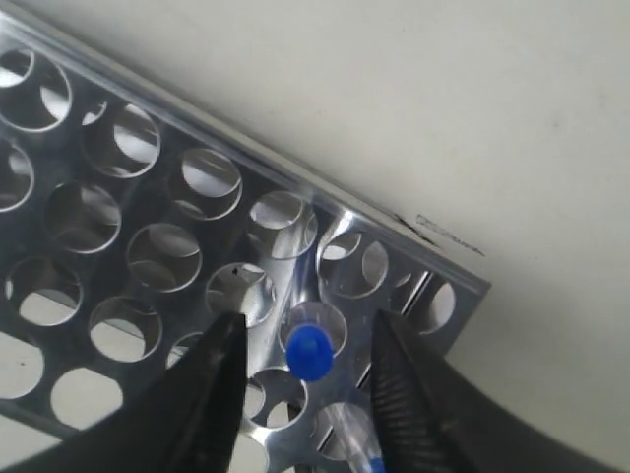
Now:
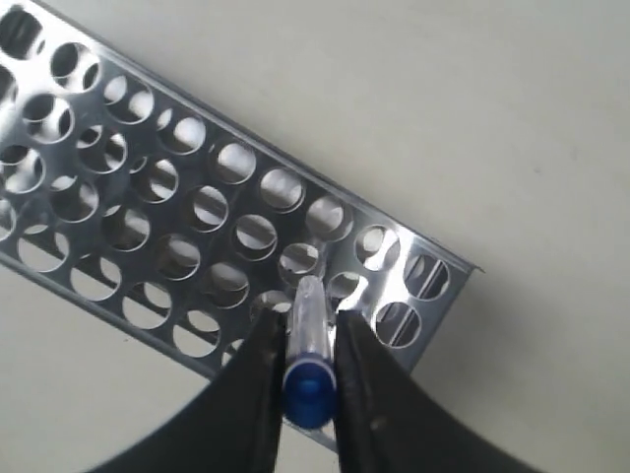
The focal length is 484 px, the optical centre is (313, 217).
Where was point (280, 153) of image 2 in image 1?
[197, 125]
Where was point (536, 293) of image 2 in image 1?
[545, 280]
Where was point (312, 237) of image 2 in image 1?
[256, 255]
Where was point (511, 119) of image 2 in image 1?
[523, 59]
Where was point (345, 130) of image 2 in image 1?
[303, 77]
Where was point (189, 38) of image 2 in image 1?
out of view
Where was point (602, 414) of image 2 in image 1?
[612, 413]
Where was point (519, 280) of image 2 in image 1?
[524, 266]
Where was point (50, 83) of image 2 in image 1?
out of view
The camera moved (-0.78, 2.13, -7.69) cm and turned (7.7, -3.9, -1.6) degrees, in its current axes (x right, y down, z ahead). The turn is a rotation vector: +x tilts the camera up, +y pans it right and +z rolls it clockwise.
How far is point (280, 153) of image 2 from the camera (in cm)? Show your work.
Same point in image 1: (197, 125)
Lens distortion: small
Without the rotation = (197, 125) rotated by (-7.7, 3.9, 1.6) degrees = (235, 189)
Parallax in x = 235 - 280 = -45 px
Pixels from centre = 235 - 313 = -78 px
Depth = (focal length * move right - pixels from centre * move ahead) / parallax = (484 * (-0.78) - (-78) * (-7.69)) / (-45) = (-377.52 - 599.82) / (-45) = -977.34 / (-45) = 21.7 cm
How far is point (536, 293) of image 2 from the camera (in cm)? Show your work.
Same point in image 1: (545, 280)
Lens distortion: small
Without the rotation = (545, 280) rotated by (-7.7, 3.9, 1.6) degrees = (592, 359)
Parallax in y = 359 - 293 = 66 px
Pixels from centre = 359 - 217 = 142 px
Depth = (focal length * move down - pixels from centre * move ahead) / parallax = (484 * 2.13 - 142 * (-7.69)) / 66 = (1030.92 - (-1091.98)) / 66 = 2122.9 / 66 = 32.2 cm
